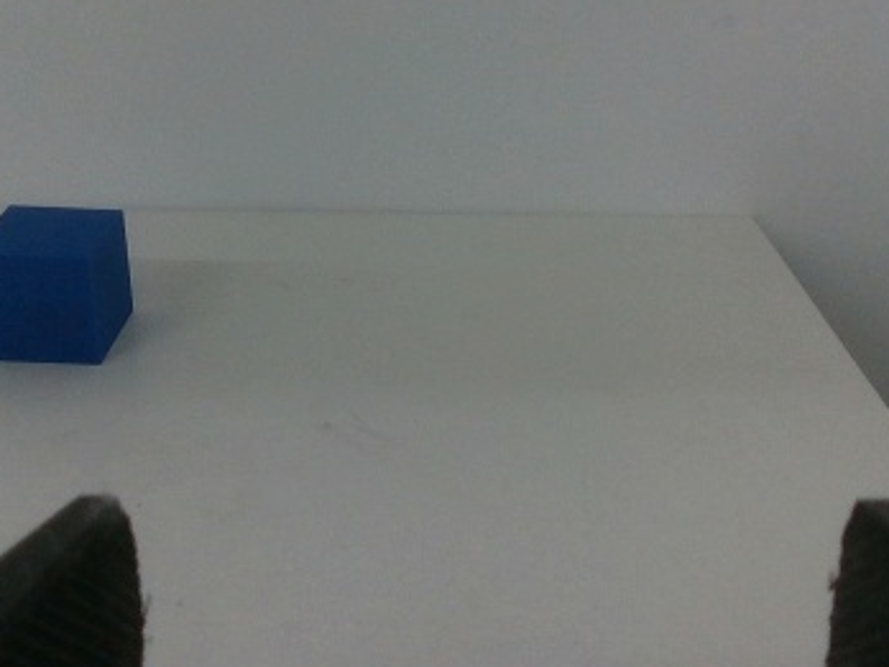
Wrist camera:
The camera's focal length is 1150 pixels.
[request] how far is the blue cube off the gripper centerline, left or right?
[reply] Left by 6.4 inches.
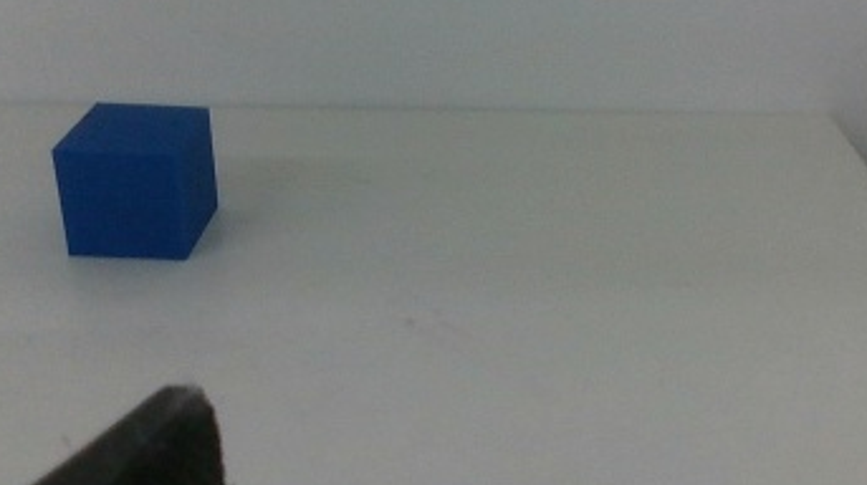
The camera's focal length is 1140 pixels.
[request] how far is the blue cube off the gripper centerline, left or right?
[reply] Left by 6.4 inches.
